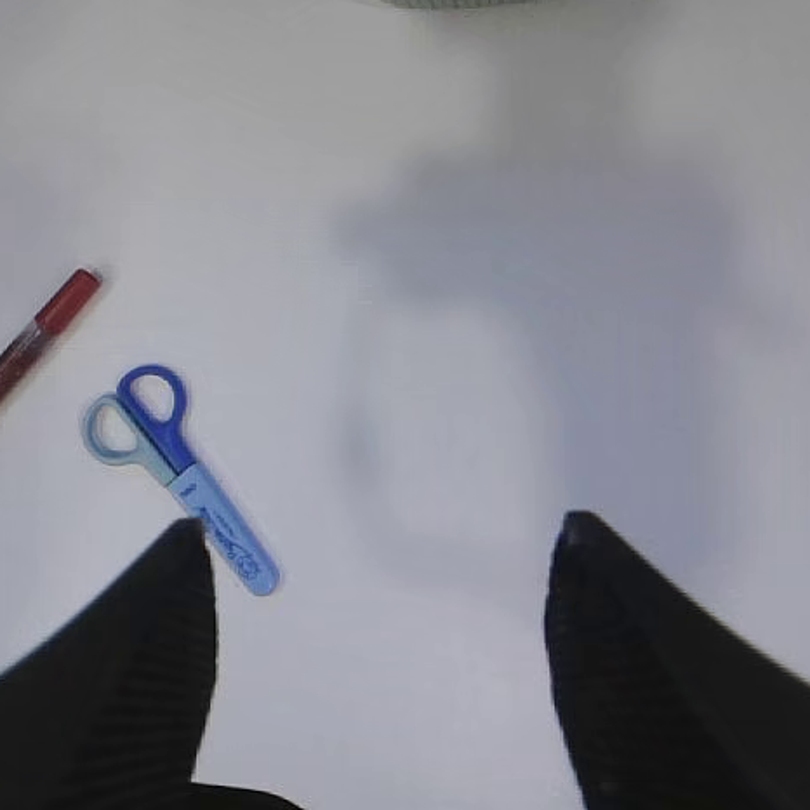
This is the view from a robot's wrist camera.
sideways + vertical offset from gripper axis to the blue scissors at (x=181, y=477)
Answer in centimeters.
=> Shift 8.6 cm left and 14.0 cm down.
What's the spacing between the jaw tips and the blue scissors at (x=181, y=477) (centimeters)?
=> It measures 29.2 cm.
